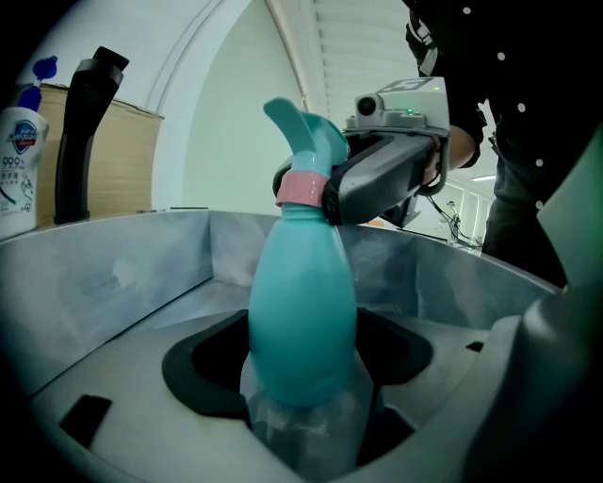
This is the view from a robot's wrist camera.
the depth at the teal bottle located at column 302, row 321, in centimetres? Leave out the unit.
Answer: 5.7
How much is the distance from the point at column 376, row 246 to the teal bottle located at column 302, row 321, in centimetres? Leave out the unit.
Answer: 17.2
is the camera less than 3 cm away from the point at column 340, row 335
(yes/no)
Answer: no
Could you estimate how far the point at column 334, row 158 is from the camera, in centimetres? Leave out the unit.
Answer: 7.0
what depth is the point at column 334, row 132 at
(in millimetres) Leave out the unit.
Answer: 83
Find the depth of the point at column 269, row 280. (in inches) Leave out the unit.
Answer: 2.4
